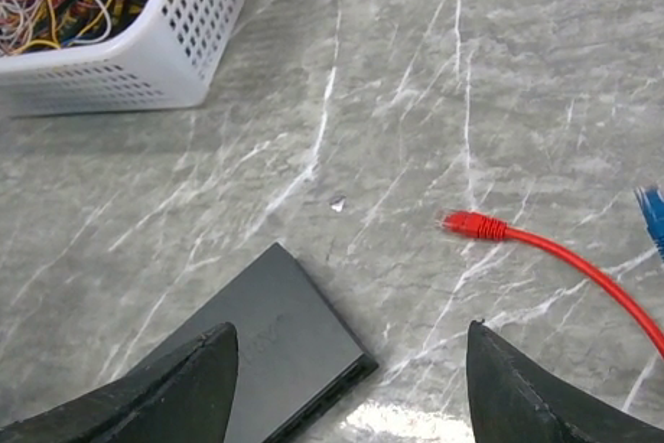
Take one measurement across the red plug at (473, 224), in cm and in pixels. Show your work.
Actual size ≈ 3.7 cm
Endpoints: (446, 217), (506, 234)
Apparent size = √((506 − 446)² + (234 − 217)²) = 62 px
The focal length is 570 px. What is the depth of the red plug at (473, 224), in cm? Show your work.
Depth = focal length × actual size / apparent size = 570 × 3.7 / 62 = 34.0 cm
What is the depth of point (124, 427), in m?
0.083
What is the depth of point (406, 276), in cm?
34.2
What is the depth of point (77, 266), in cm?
45.2
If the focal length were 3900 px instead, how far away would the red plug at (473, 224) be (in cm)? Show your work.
Depth = focal length × actual size / apparent size = 3900 × 3.7 / 62 = 232.7 cm
